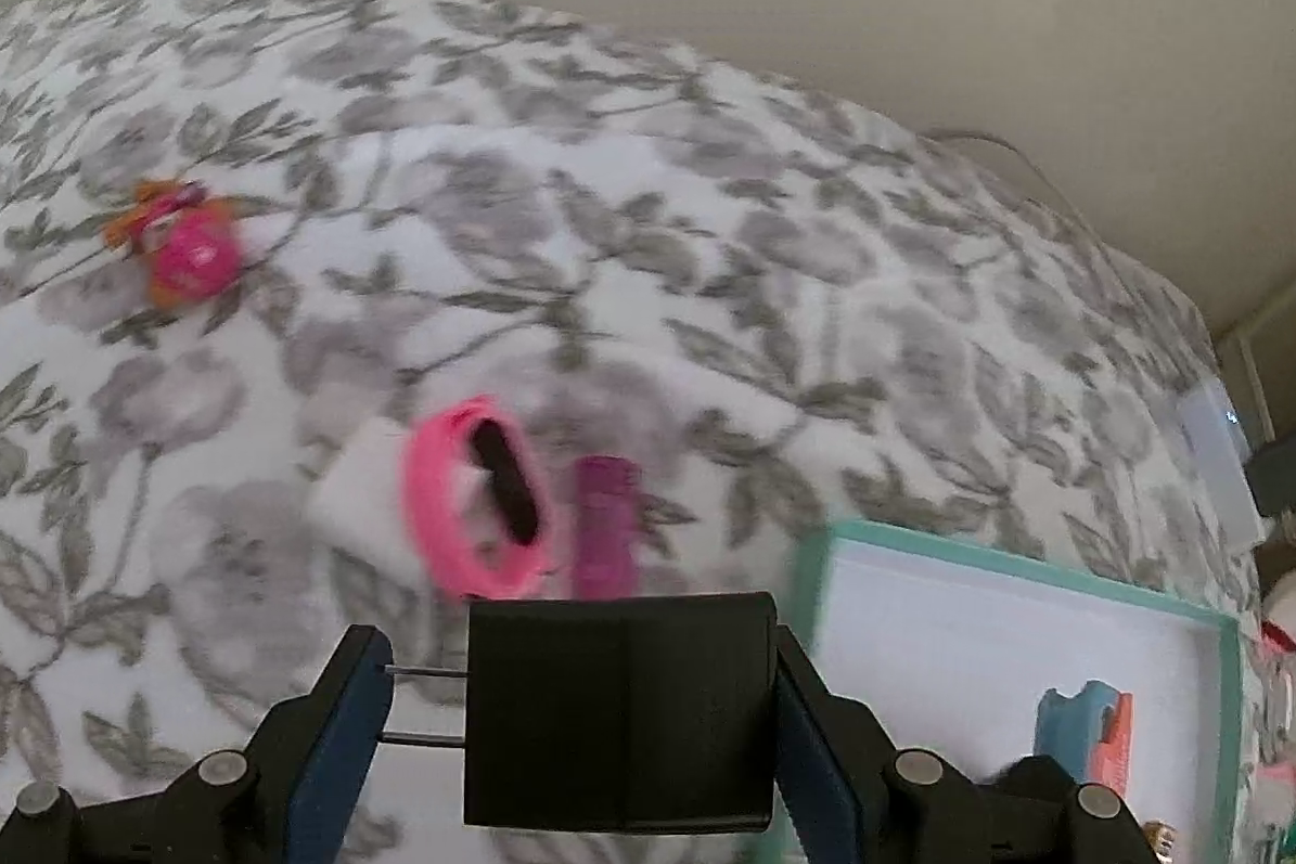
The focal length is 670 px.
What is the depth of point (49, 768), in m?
0.163
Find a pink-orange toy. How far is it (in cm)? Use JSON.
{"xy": [180, 243], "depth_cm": 21.2}
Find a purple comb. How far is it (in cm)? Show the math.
Location: (603, 528)
Opposite edges: (574, 527), (639, 529)
Size in the image = sqrt((639 - 574)^2 + (529 - 527)^2) = 65 px
Real size ≈ 2.2 cm
Distance from the camera = focal length * real size / size in the image = 670 * 2.2 / 65 = 22.7 cm
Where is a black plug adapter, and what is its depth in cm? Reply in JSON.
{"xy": [619, 714], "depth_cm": 9.8}
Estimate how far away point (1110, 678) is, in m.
0.223
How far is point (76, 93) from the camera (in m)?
0.294
